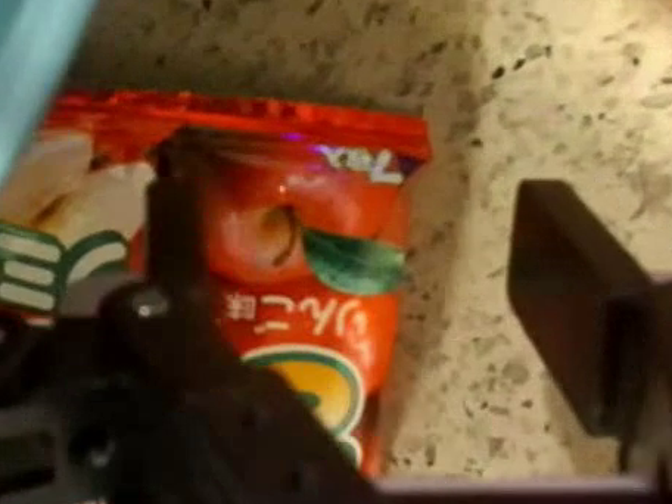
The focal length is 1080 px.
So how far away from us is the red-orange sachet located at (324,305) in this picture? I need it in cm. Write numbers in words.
Twenty-two centimetres
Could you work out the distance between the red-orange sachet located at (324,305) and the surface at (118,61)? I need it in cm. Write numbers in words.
Six centimetres
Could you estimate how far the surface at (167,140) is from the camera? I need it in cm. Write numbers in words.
Twenty-one centimetres
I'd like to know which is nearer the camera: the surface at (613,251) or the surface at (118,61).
The surface at (613,251)
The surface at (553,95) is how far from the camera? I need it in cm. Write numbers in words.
Twenty-three centimetres
